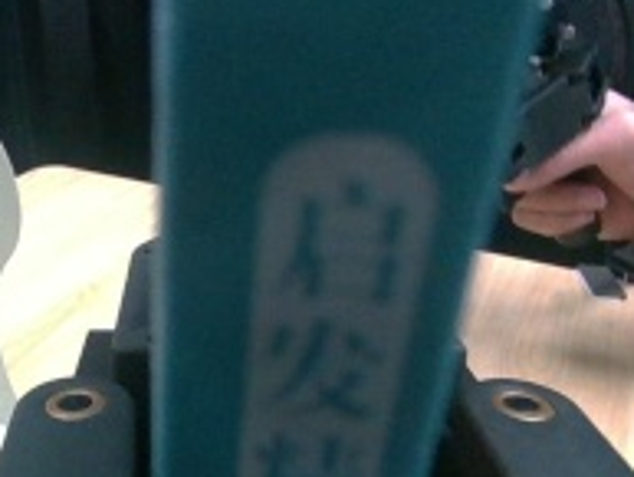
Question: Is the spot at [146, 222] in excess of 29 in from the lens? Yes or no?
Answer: no

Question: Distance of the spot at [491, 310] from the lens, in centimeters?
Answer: 49.2 cm

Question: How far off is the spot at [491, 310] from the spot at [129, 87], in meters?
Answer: 1.313 m

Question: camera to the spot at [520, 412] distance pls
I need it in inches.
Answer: 3.0 in

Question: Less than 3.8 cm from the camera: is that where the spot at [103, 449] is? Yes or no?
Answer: no

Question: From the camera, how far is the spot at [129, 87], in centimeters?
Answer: 161.8 cm

